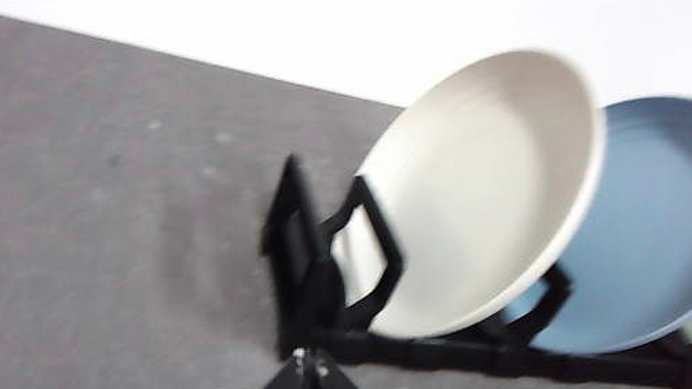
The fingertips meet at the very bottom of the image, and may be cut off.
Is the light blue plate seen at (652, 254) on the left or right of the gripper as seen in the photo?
right
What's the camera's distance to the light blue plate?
41.8 centimetres
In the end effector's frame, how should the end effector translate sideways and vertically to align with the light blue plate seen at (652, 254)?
right: 22.8 centimetres, then down: 8.1 centimetres
